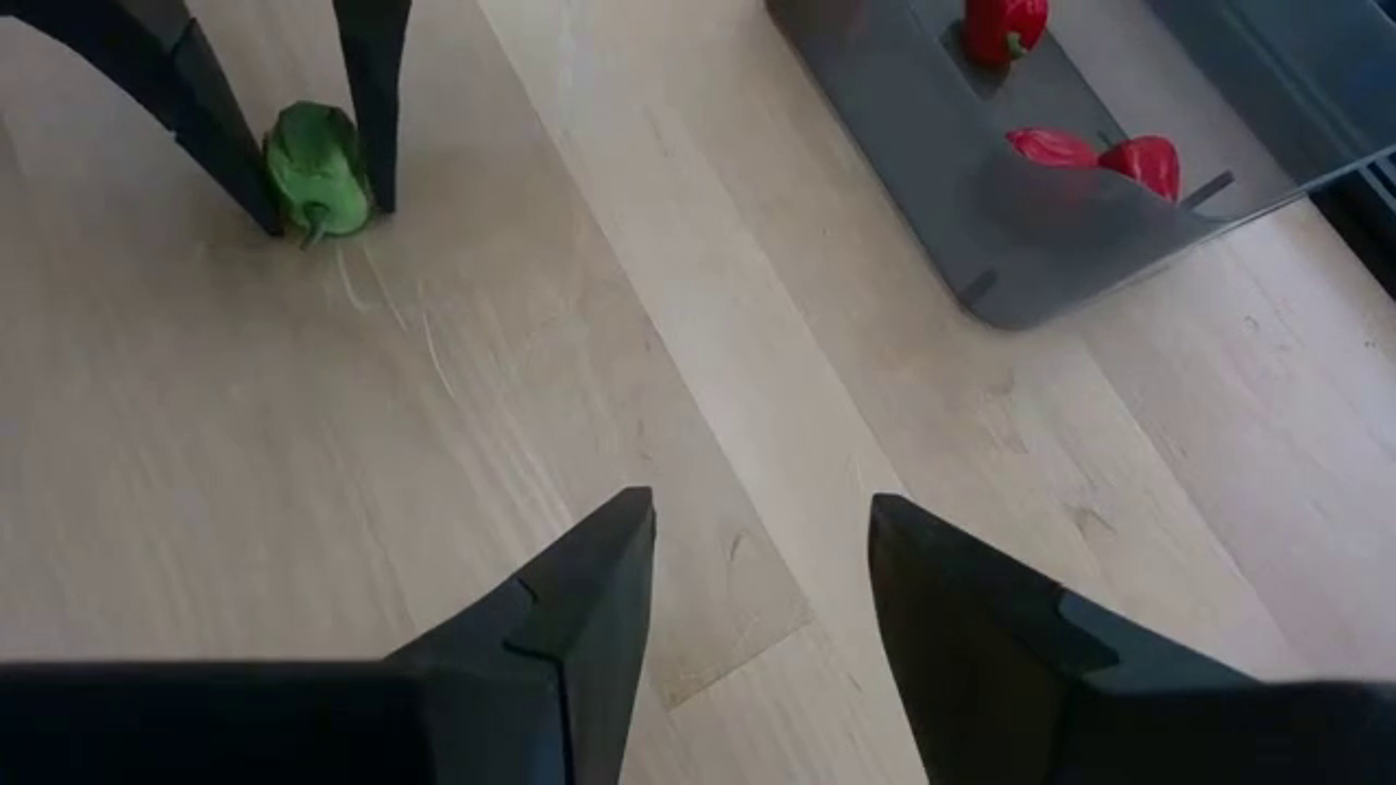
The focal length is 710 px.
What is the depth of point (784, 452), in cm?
21.1
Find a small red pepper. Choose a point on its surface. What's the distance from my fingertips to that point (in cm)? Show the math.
Where the fingertips would meet: pixel (770, 515), depth ~ 10.9 cm
Small red pepper: pixel (1141, 155), depth ~ 25.1 cm
Forward = object depth - fingertip depth = 25.1 - 10.9 = 14.2 cm
Right of the fingertips ~ 14.8 cm
Down from the fingertips ~ -10.5 cm
Distance = sqrt(forward**2 + right**2 + down**2) = sqrt(14.2**2 + 14.8**2 + (-10.5)**2) = 23.0 cm
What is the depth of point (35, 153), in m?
0.194
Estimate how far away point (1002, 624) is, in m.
0.068
